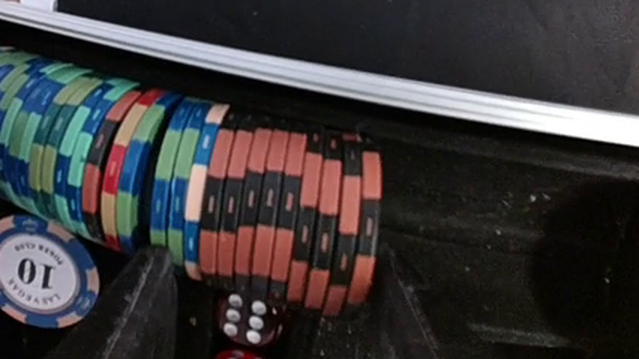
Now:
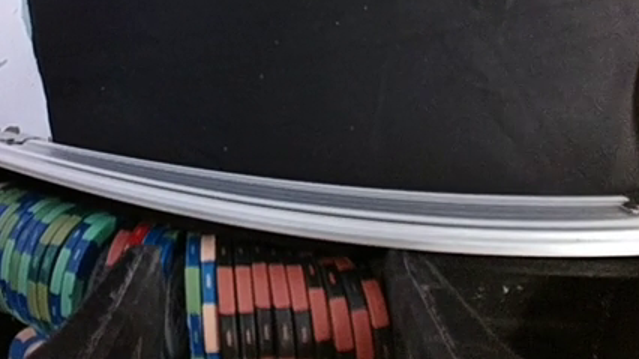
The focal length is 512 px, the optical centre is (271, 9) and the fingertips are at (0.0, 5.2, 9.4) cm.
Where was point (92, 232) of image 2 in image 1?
[115, 93]
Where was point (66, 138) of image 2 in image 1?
[73, 5]
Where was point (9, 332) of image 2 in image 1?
out of view
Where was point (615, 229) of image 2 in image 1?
out of view
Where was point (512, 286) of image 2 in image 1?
[539, 194]
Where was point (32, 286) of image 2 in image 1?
[37, 149]
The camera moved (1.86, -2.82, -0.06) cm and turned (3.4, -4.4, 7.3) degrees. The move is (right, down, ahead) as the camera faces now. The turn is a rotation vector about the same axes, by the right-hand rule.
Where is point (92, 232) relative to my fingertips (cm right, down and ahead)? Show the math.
Same point in image 1: (115, 93)
Lens distortion: too large to triangulate
Estimated depth ≈ 11.0 cm
Right of the camera ≈ -4.3 cm
Down from the camera ≈ 5.3 cm
Offset = (right, down, depth) - fingertips = (-4.3, 5.3, 11.0) - (0.0, 5.2, 9.4) = (-4.3, 0.1, 1.6) cm
Would the fingertips close on that exact spot? maybe
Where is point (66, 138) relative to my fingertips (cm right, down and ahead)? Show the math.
Same point in image 1: (73, 5)
Lens distortion: too large to triangulate
Estimated depth ≈ 15.3 cm
Right of the camera ≈ -6.6 cm
Down from the camera ≈ 4.2 cm
Offset = (right, down, depth) - fingertips = (-6.6, 4.2, 15.3) - (0.0, 5.2, 9.4) = (-6.6, -1.0, 5.9) cm
Would the fingertips close on that exact spot? no
